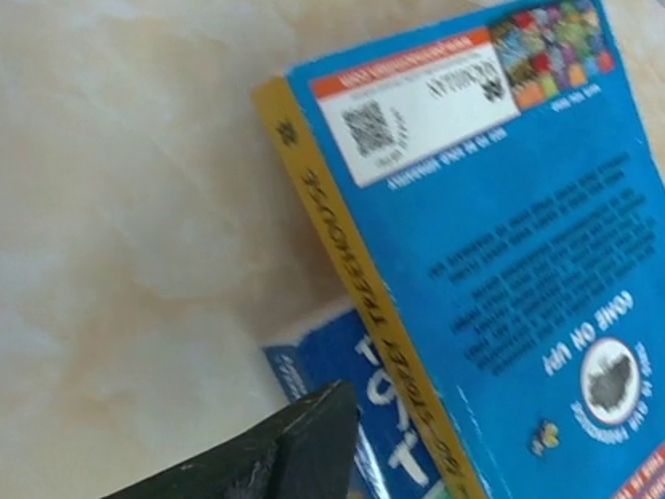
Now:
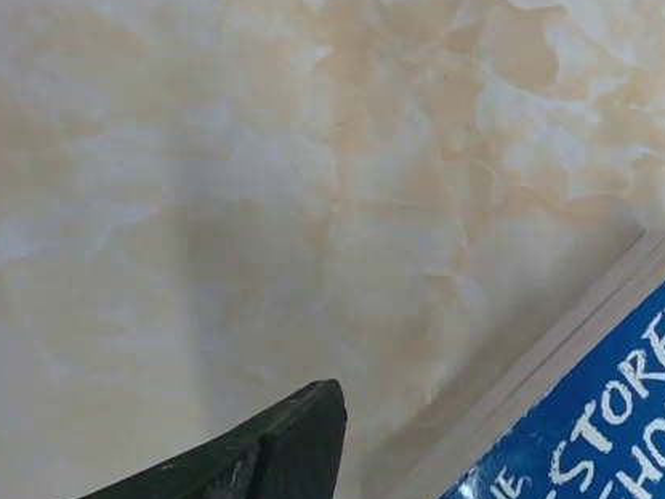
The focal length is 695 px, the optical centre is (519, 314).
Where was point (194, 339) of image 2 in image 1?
[145, 130]
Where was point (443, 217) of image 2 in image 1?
hidden
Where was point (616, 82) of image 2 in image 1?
hidden
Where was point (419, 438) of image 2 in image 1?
[317, 292]
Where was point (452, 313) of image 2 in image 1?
hidden
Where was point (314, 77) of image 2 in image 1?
out of view
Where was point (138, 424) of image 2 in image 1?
[75, 181]
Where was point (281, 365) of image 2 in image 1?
[214, 182]
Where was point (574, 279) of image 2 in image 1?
hidden
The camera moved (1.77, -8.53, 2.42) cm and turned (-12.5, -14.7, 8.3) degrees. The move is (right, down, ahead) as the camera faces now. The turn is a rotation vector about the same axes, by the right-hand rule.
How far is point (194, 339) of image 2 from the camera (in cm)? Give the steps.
Same point in image 1: (145, 130)
Lens distortion: small
Without the rotation = (145, 130) rotated by (12.5, 14.7, -8.3) degrees = (301, 28)
Disparity in y = 28 - 339 = -311 px
Pixels from centre = 28 - 314 = -286 px
Depth = (focal length * move down - pixels from centre * move ahead) / disparity = (695 * (-8.53) - (-286) * 2.42) / (-311) = (-5928.35 - (-692.12)) / (-311) = -5236.23 / (-311) = 16.8 cm
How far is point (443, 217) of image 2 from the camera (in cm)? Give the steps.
Same point in image 1: hidden, so can't triangulate
Depth by eye: about 20.0 cm
